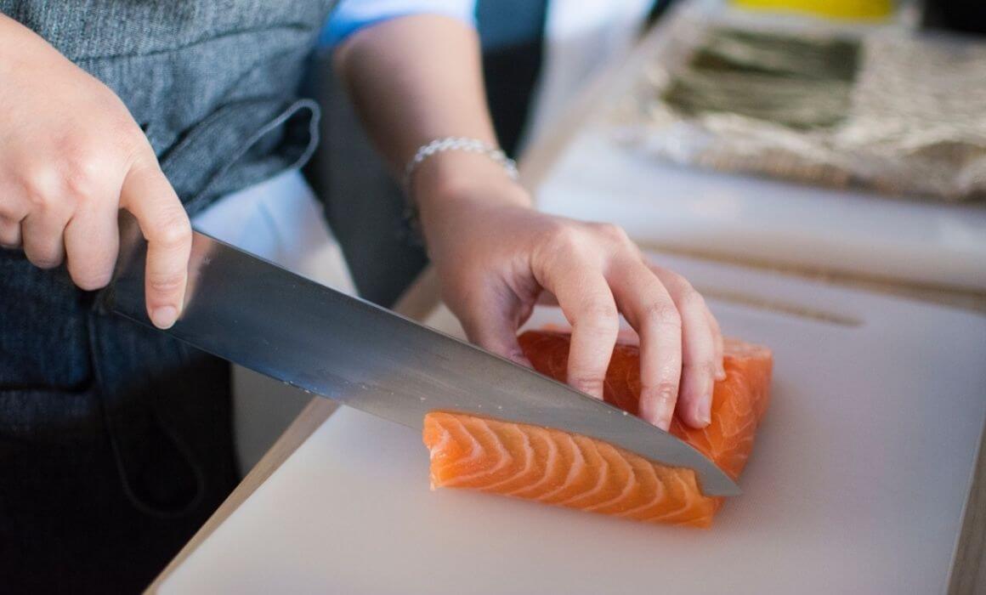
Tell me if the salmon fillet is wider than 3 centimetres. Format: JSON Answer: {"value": true}
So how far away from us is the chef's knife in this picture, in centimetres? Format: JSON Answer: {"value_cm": 57.5}
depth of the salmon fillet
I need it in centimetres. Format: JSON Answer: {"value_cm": 56.3}
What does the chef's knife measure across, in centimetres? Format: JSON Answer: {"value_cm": 3.9}
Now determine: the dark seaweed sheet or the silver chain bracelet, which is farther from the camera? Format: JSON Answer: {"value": "dark seaweed sheet"}
